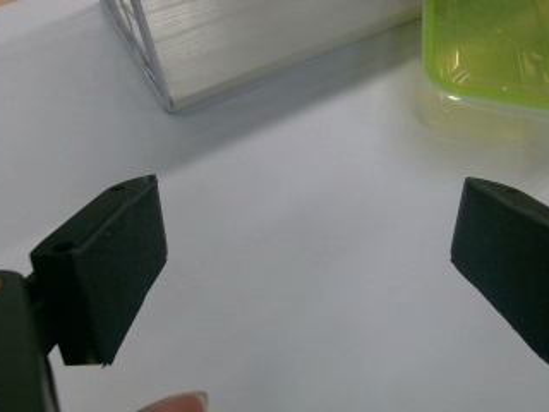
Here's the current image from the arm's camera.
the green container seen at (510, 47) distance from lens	25 centimetres
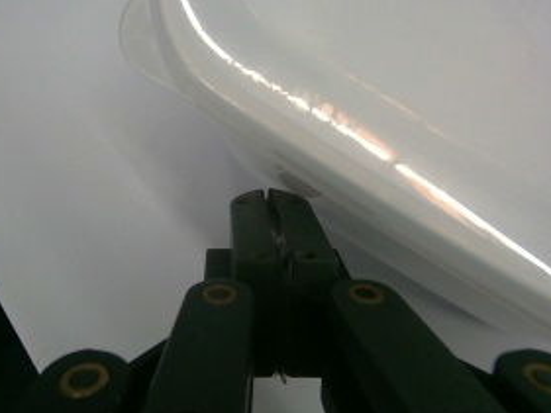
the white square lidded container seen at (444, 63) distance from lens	13 centimetres
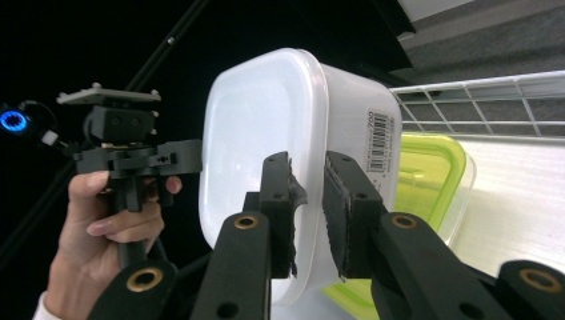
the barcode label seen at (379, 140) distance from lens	14 centimetres
